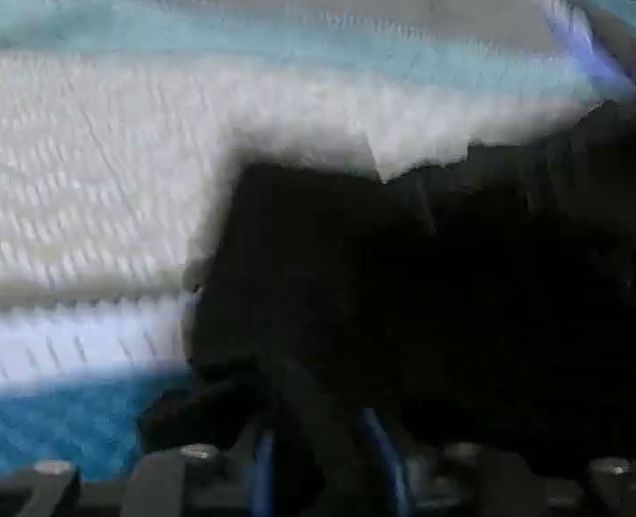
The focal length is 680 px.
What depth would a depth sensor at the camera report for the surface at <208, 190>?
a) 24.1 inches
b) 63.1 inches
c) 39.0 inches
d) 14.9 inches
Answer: d
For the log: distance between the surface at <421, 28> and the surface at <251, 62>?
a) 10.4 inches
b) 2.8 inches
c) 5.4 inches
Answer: a
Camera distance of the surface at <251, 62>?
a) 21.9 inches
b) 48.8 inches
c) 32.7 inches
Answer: a
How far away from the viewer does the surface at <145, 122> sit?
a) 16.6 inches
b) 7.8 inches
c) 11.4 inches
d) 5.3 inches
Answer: a
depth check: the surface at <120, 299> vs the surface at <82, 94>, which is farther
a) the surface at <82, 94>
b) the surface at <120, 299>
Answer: a
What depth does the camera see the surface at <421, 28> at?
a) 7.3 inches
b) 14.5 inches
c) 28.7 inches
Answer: c
